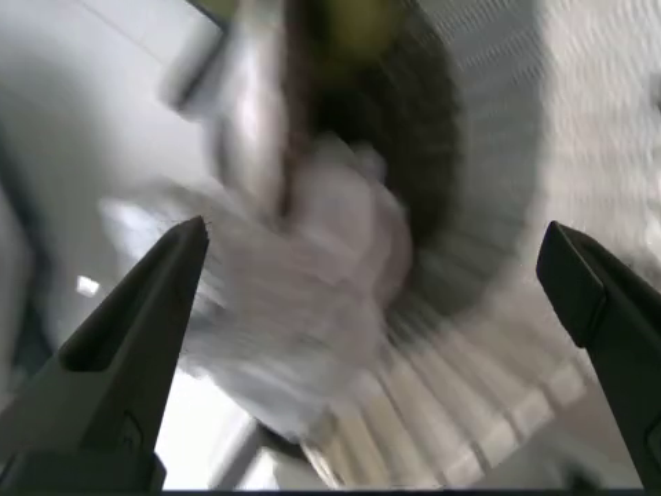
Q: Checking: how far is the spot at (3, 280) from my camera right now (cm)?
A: That's 56.7 centimeters.
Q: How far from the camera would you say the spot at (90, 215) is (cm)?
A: Somewhere near 60.2 centimeters.
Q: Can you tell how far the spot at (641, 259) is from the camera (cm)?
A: It's about 30.9 centimeters away.
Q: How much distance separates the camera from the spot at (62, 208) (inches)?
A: Around 23.2 inches.
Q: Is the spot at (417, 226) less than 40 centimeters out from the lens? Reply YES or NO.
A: NO
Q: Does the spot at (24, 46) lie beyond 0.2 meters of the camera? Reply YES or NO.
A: YES
